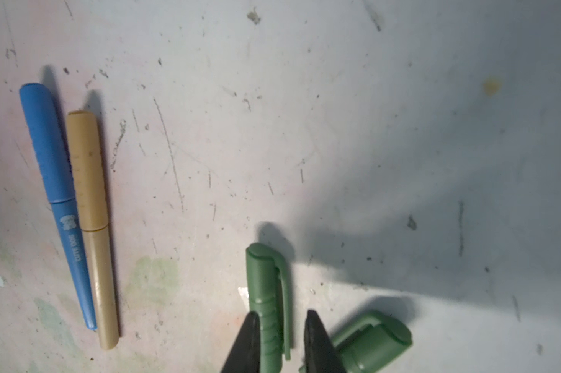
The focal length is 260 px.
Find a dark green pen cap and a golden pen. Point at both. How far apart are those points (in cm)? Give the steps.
Dark green pen cap: at (268, 274), depth ≈ 11.2 cm
Golden pen: at (84, 143), depth ≈ 12.8 cm
Offset across the image ≈ 10.7 cm
Depth offset = 12.8 - 11.2 = 1.6 cm
Straight-line distance = √(offset across the image² + depth offset²) = √(10.7² + 1.6²) = 10.8 cm
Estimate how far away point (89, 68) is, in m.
0.130
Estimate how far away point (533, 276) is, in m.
0.084
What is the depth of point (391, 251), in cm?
9.8
